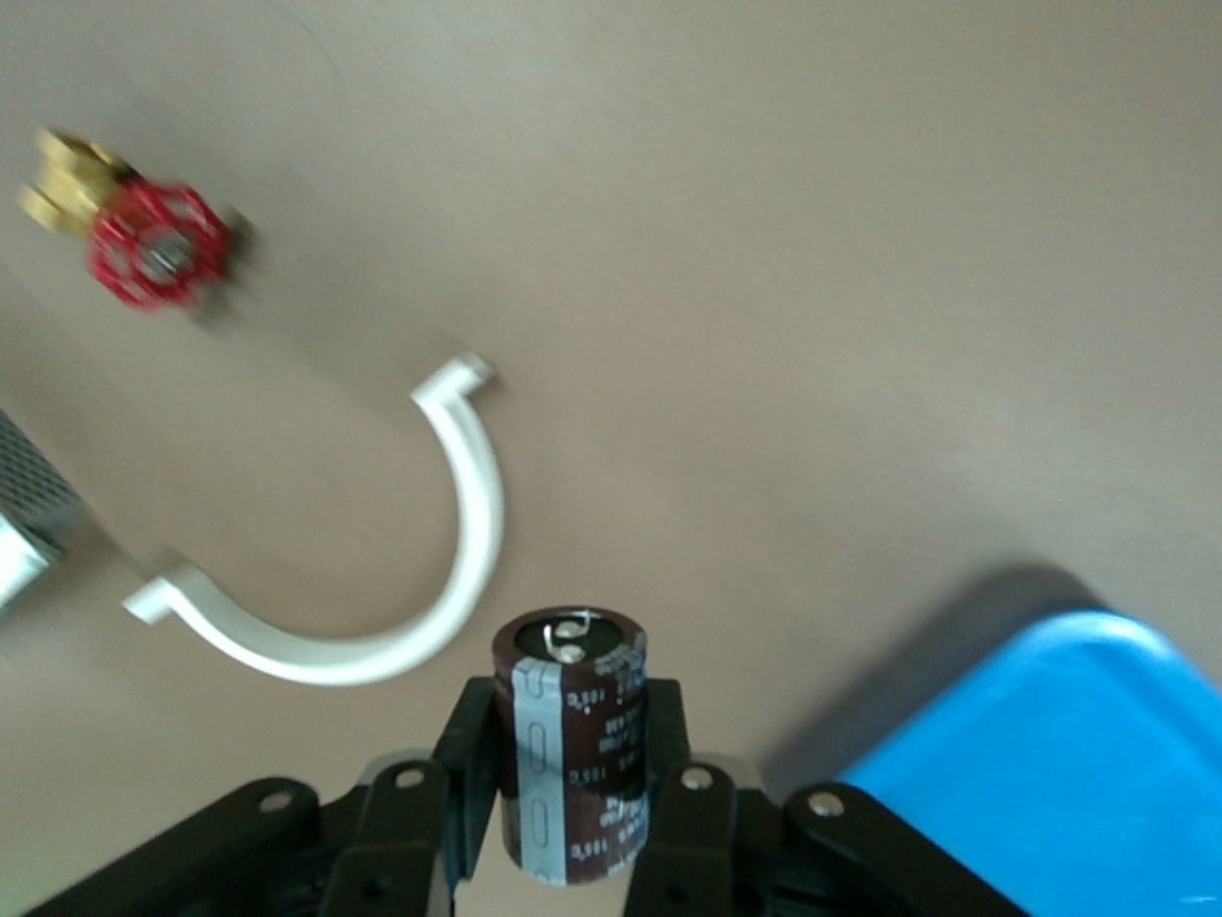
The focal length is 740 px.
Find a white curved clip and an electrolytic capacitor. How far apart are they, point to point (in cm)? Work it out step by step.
White curved clip: pixel (407, 648), depth ≈ 32.5 cm
Electrolytic capacitor: pixel (571, 740), depth ≈ 13.0 cm
Gap in the image plane ≈ 9.0 cm
Depth gap = 32.5 - 13.0 = 19.5 cm
Total distance = sqrt(gap in the image plane^2 + depth gap^2) = sqrt(9.0^2 + 19.5^2) = 21.5 cm
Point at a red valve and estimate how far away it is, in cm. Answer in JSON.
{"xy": [155, 239], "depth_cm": 27.6}
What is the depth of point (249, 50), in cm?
28.9
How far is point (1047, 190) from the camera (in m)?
0.277
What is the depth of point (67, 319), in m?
0.325
